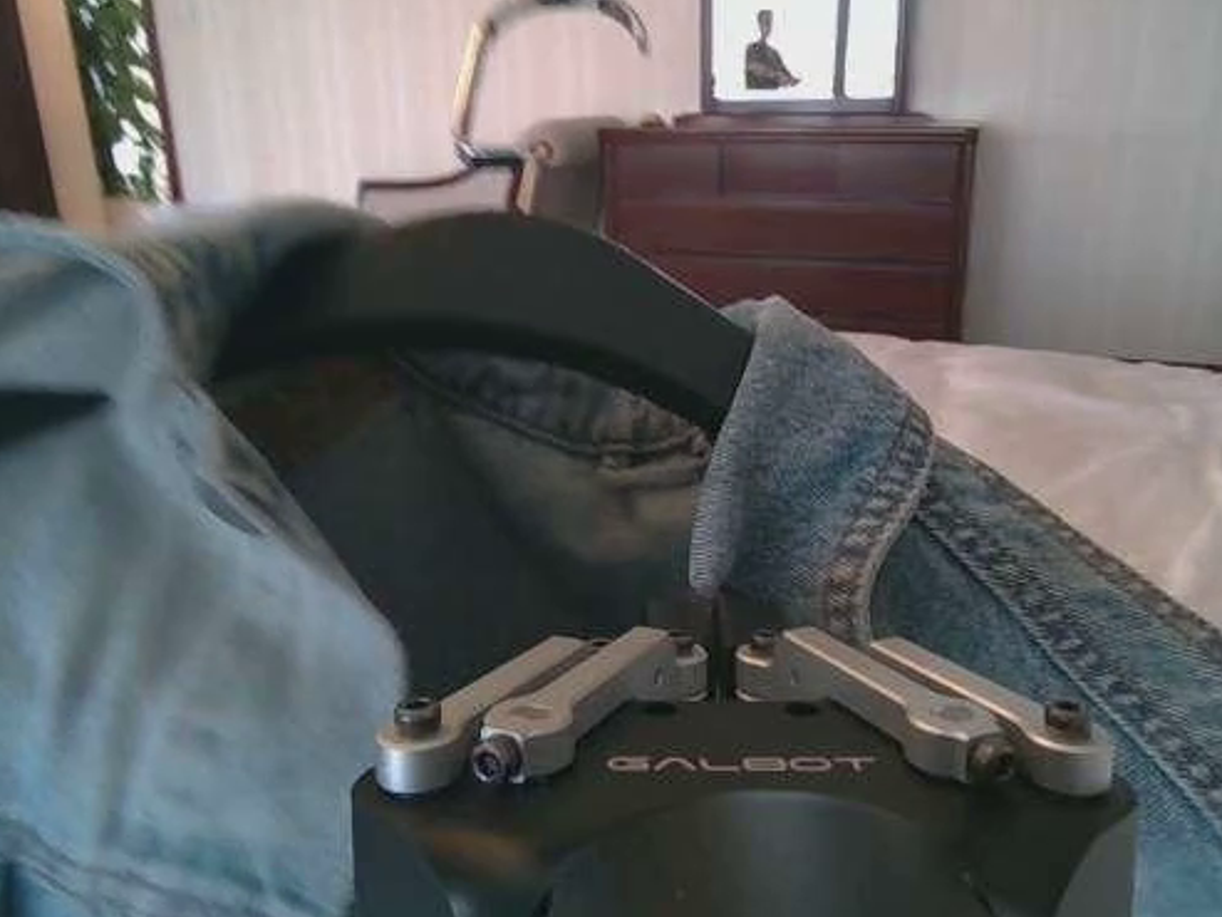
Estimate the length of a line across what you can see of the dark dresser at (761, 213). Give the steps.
Physical size ≈ 114.1 cm
Edges: (605, 200), (968, 232)
Size in the image = √((968 - 605)² + (232 - 200)²) = 364 px
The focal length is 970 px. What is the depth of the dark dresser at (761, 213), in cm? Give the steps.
Depth = focal length · physical size / size in the image = 970 · 114.1 / 364 = 304.1 cm
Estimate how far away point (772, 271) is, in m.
3.09
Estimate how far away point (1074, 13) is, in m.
3.04
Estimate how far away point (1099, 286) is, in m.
3.26
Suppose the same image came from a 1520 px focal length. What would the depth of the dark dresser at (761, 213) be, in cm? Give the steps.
Depth = focal length · physical size / size in the image = 1520 · 114.1 / 364 = 476.5 cm
